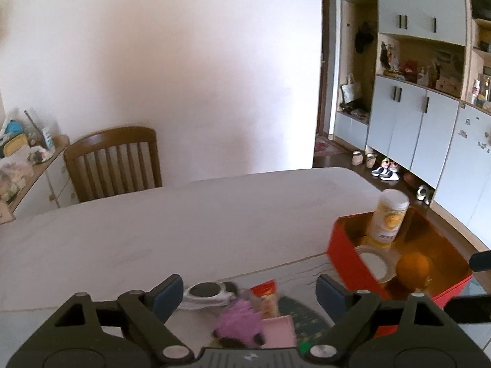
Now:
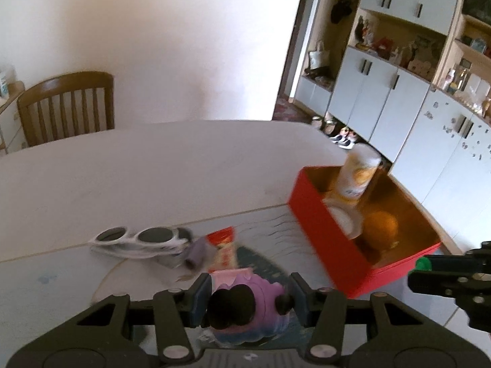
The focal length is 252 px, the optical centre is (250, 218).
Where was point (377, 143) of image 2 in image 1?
[418, 171]
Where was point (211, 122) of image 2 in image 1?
[250, 177]
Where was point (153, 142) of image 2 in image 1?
[199, 199]
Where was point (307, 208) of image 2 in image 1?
[343, 256]
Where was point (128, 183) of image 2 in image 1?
[178, 240]
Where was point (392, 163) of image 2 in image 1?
[435, 189]
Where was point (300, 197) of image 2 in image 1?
[336, 246]
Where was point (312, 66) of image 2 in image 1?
[346, 100]
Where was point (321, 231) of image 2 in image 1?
[356, 278]
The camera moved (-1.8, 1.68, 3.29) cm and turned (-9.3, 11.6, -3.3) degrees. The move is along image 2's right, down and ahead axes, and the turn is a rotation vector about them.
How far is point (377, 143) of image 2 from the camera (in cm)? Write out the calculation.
In image 1: (418, 171)
Lens distortion: too large to triangulate
Depth by eye ≈ 201.3 cm
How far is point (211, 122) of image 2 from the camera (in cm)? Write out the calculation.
In image 1: (250, 177)
Lens distortion: too large to triangulate
Depth by eye ≈ 54.0 cm
